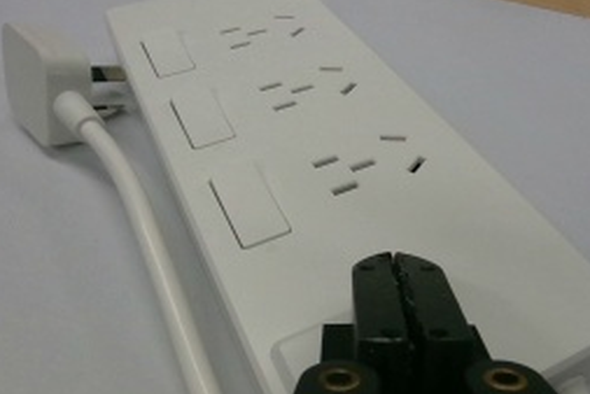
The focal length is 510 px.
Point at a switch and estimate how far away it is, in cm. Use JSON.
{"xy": [241, 190], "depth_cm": 14.1}
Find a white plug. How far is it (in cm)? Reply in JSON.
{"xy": [45, 64], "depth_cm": 16.5}
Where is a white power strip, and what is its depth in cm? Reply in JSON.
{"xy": [322, 171], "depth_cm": 14.6}
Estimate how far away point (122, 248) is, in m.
0.16
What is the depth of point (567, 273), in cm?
12.4
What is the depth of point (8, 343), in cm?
13.9
